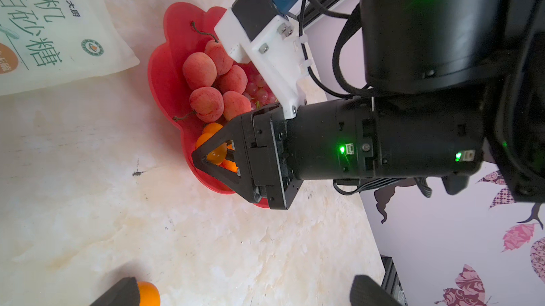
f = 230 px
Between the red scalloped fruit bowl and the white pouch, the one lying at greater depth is the red scalloped fruit bowl.
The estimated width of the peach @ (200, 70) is 0.04m.
